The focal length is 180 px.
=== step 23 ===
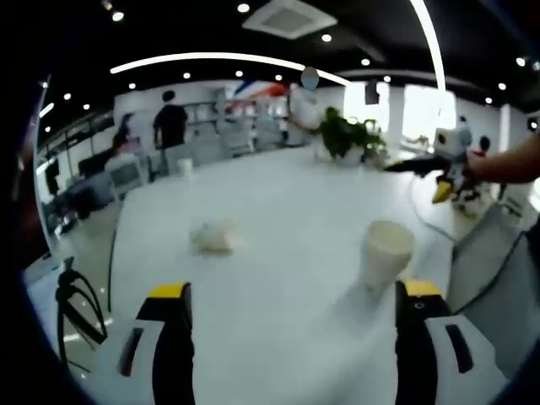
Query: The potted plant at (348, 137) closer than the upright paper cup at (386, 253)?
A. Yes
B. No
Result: B
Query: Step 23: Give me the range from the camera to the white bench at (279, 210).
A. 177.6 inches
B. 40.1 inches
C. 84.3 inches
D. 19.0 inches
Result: D
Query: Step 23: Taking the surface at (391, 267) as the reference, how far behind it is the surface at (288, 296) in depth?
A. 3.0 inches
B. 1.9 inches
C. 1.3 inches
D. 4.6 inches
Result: A
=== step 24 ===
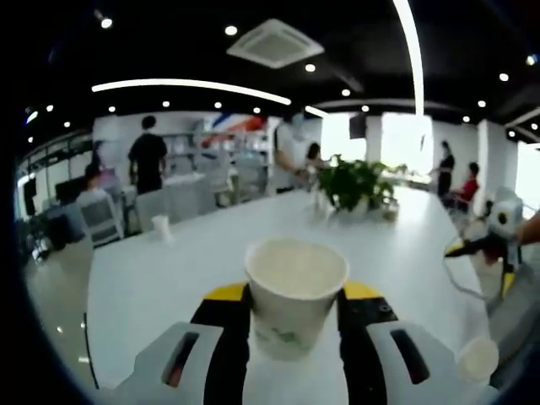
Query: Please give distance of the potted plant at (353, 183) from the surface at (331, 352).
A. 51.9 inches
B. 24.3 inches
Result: B
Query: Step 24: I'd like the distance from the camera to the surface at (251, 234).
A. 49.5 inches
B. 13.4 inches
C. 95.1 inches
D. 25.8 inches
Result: D
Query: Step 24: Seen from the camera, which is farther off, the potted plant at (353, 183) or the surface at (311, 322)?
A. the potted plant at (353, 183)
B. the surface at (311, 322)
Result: A
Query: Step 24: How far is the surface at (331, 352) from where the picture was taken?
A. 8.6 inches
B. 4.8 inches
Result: A
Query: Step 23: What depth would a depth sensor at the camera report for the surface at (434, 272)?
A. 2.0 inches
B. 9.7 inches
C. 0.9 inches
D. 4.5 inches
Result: B
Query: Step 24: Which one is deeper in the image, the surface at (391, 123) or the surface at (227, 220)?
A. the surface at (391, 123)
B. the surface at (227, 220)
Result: A
